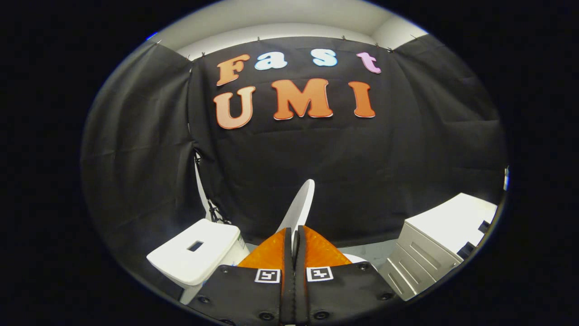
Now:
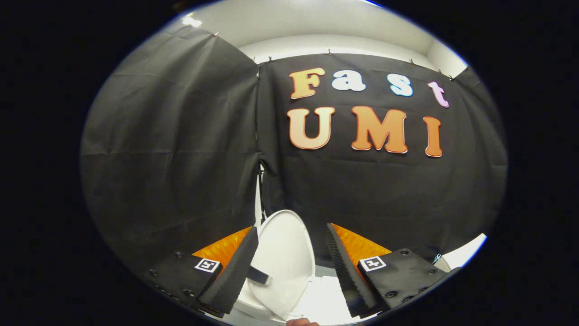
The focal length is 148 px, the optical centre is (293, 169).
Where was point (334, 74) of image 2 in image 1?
[258, 57]
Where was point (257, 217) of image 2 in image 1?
[205, 206]
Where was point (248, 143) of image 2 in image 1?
[180, 134]
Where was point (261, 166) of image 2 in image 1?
[197, 154]
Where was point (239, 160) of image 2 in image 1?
[174, 152]
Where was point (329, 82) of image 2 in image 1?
[252, 65]
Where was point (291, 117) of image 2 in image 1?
[217, 102]
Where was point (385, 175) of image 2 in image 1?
[313, 141]
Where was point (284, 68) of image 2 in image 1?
[214, 60]
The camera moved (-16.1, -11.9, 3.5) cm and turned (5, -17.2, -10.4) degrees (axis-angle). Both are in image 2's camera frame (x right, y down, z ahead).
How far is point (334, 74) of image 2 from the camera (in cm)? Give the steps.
Same point in image 1: (258, 57)
Lens distortion: too large to triangulate
Depth by eye ≈ 88.4 cm
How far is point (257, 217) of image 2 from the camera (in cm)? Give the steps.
Same point in image 1: (205, 206)
Lens distortion: too large to triangulate
Depth by eye ≈ 119.0 cm
